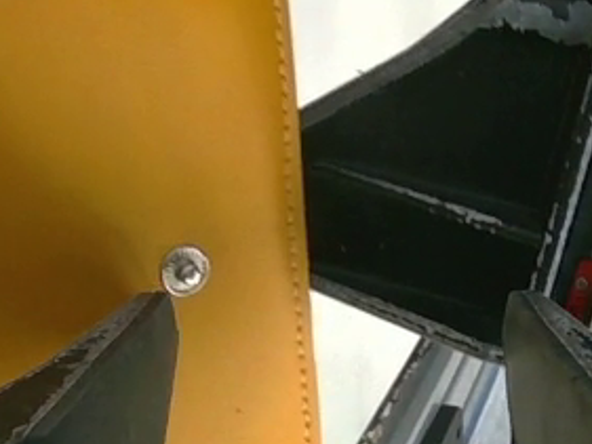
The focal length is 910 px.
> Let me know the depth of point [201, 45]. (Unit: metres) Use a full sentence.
The depth of point [201, 45] is 0.148 metres.
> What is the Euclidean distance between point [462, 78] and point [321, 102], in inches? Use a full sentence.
distance from point [462, 78] to point [321, 102] is roughly 1.1 inches
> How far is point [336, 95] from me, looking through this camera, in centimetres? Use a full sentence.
From where the picture was taken, point [336, 95] is about 17.5 centimetres away.
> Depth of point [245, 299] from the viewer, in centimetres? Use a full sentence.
Measured from the camera, point [245, 299] is 16.1 centimetres away.
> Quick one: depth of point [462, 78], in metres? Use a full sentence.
The depth of point [462, 78] is 0.167 metres.
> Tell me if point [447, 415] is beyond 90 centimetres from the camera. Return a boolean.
False
